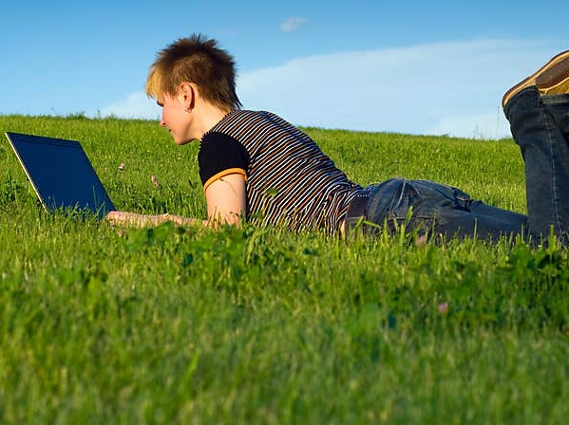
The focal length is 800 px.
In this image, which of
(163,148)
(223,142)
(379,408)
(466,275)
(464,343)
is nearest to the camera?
(379,408)

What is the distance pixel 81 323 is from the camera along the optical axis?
9.96 feet

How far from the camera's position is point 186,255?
4.05 m

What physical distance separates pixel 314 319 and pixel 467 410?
986mm

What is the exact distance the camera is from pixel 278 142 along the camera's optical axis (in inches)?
221

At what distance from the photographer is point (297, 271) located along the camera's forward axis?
404 centimetres

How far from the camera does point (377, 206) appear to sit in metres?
5.39

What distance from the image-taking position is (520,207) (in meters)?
9.94

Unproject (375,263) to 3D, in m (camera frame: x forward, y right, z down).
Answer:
(4.33, 0.49, 0.28)

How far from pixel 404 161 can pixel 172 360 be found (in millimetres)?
14629

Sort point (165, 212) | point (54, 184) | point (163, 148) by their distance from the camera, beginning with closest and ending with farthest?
point (54, 184)
point (165, 212)
point (163, 148)

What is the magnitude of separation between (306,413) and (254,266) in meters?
1.65

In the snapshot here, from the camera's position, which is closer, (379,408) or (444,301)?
(379,408)

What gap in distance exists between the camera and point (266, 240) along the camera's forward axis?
4.89 metres

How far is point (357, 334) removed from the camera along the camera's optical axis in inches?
117

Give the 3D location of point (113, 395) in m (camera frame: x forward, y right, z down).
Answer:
(2.45, -0.52, 0.56)

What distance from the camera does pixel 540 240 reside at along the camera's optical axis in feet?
17.7

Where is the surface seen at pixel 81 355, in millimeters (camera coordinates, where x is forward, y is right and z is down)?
(2694, -679, 477)

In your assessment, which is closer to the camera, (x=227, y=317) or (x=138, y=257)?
(x=227, y=317)

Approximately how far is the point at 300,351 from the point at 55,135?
55.2 feet

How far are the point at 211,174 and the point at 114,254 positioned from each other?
107cm

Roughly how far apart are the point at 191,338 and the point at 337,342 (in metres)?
0.54

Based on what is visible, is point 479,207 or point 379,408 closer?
point 379,408
